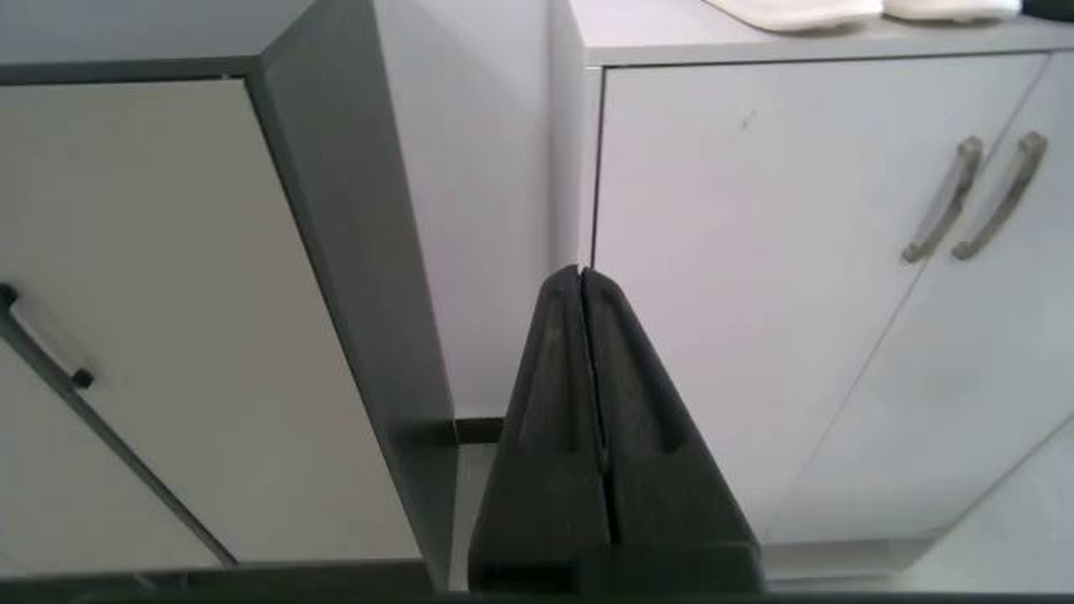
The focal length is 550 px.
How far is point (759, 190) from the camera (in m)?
0.258
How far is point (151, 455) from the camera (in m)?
0.398
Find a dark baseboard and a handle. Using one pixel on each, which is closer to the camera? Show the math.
Dark baseboard: pixel (479, 430), depth ~ 72.2 cm
Handle: pixel (1034, 143), depth ~ 24.2 cm
Compare the depths: 24.2 < 72.2
Closer to the camera: handle
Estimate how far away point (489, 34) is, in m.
0.401
